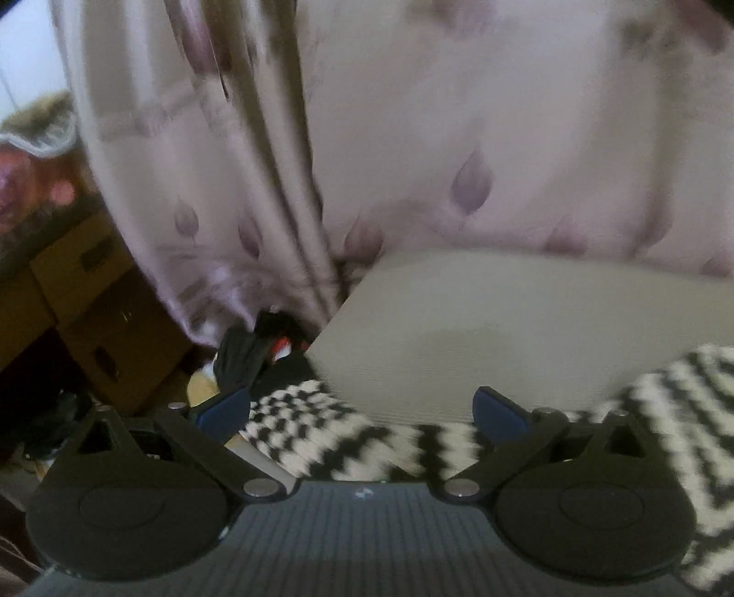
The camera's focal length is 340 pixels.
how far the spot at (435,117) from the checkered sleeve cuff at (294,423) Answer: 32.4 centimeters
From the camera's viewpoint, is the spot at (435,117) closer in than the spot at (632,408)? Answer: nope
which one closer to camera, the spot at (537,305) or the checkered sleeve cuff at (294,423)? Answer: the checkered sleeve cuff at (294,423)
